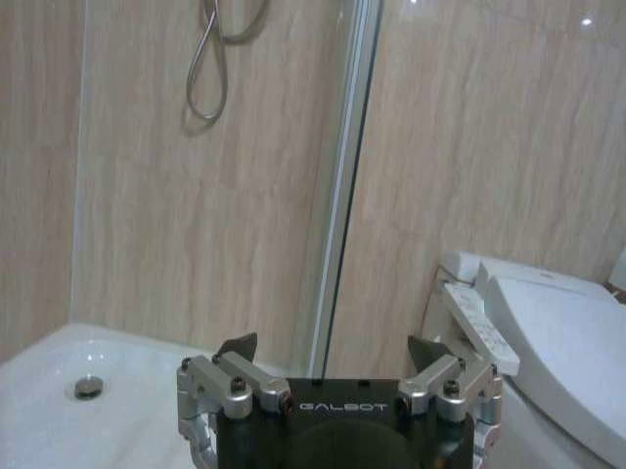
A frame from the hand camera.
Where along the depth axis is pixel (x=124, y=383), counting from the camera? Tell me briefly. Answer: 99.0 cm.
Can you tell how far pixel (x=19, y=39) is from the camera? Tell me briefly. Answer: About 81.5 cm from the camera.
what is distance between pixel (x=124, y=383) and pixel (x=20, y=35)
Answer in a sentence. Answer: That's roughly 77.3 cm.
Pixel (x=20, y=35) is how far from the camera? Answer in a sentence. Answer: I'd estimate 81.6 cm.
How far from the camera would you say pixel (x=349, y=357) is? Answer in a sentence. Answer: Pixel (x=349, y=357) sits about 116.7 cm away.
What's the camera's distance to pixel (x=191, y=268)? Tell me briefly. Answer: Somewhere near 109.4 cm.
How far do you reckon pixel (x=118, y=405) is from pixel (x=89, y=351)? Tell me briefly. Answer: Roughly 23.2 cm.
